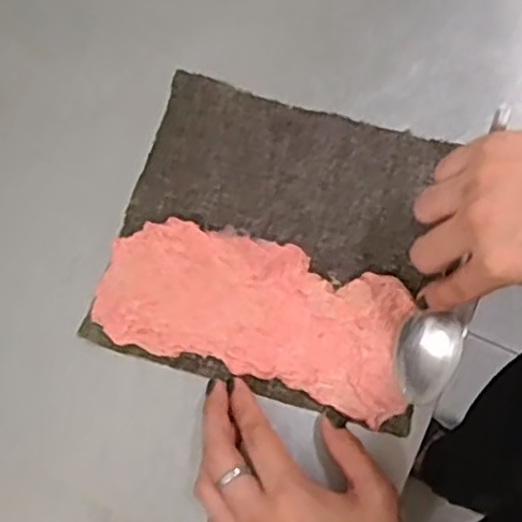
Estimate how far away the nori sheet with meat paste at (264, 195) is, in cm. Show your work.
Opposite edges: (127, 202), (424, 283)
Actual size ≈ 18.5 cm
Size in the image = √((424 − 127)² + (283 − 202)²) = 308 px
Focal length ≈ 730 px
Depth = focal length × actual size ÷ size in the image = 730 × 18.5 ÷ 308 = 43.8 cm
